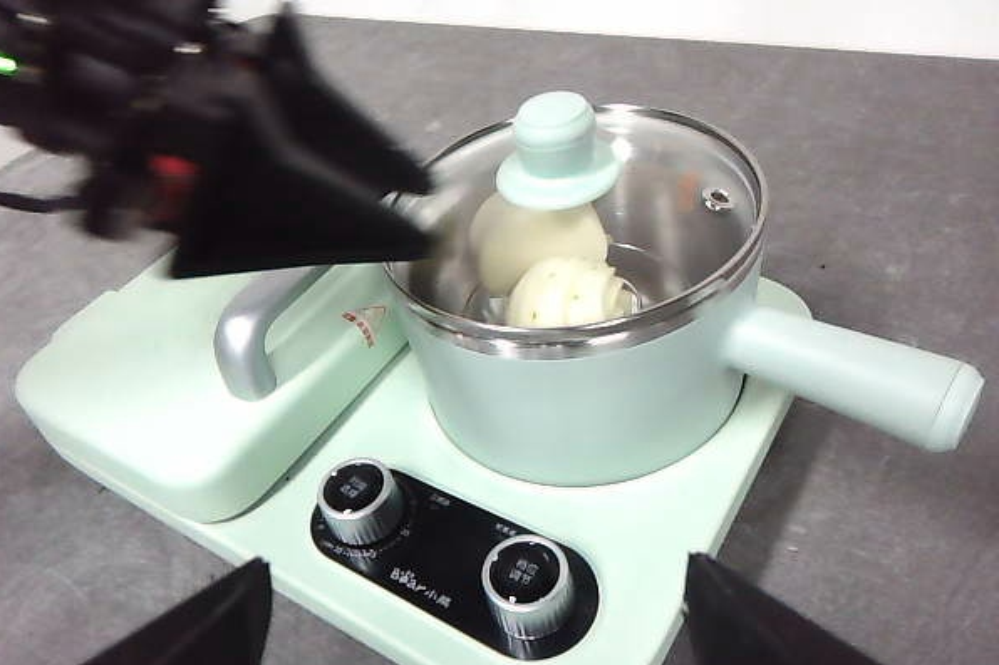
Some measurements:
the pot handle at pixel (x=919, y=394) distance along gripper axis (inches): 5.0
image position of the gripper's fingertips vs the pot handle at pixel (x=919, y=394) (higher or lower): lower
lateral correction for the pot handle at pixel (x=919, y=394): right
